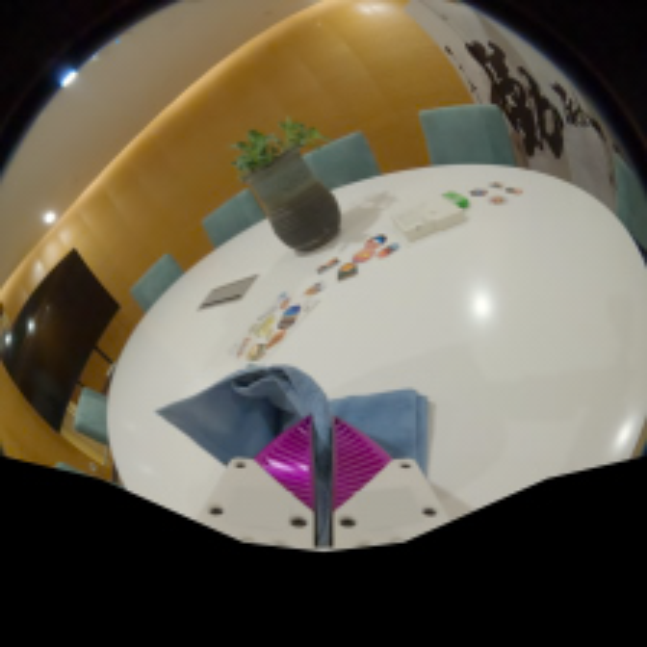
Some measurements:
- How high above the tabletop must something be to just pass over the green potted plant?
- around 0.351 metres
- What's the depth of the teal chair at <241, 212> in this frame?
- around 1.650 metres
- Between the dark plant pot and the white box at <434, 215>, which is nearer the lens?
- the white box
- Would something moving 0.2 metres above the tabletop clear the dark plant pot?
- no
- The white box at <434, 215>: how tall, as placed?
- around 0.029 metres
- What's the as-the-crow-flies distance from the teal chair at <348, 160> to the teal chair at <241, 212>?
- around 0.849 metres
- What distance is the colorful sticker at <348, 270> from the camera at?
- around 0.548 metres
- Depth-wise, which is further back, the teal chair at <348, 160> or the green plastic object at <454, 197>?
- the teal chair
